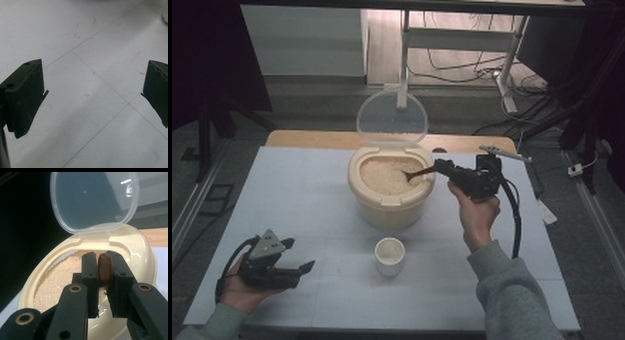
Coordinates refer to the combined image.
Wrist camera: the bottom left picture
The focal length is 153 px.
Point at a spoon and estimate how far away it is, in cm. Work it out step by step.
Pixel: (105, 267)
Edge pixels: (104, 253), (106, 288)
Apparent span = sqrt((106 - 104)**2 + (288 - 253)**2) = 35 px
Physical span ~ 2.1 cm
Depth = focal length * physical span / apparent span = 153 * 2.1 / 35 = 9.2 cm
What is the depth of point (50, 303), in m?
0.188
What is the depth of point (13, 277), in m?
1.114
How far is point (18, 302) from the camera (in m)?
0.215
